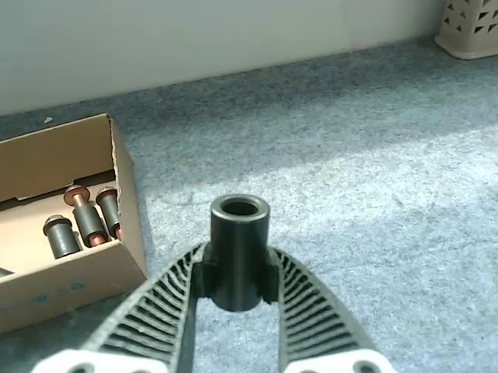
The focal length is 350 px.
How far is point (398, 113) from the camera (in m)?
0.361
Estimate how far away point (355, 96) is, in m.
0.388
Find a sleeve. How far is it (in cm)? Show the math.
Location: (239, 232)
Opposite edges: (204, 253), (268, 253)
Size in the image = 268 - 204 = 64 px
Physical size ≈ 2.2 cm
Distance = focal length * physical size / size in the image = 350 * 2.2 / 64 = 12.0 cm
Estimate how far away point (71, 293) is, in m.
0.229
